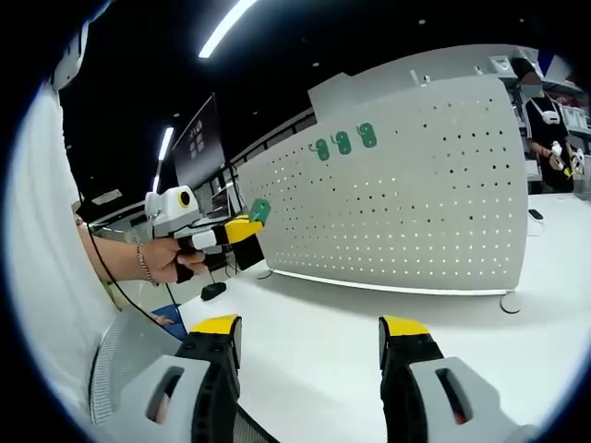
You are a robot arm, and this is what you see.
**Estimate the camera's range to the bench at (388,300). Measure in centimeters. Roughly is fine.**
35 cm

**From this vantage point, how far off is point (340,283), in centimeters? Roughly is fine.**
47 cm

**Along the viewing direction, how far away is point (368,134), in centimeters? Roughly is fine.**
30 cm

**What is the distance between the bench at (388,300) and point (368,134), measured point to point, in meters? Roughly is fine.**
0.32 m

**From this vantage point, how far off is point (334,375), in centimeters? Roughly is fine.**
22 cm

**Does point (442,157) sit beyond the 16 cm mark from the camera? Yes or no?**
yes

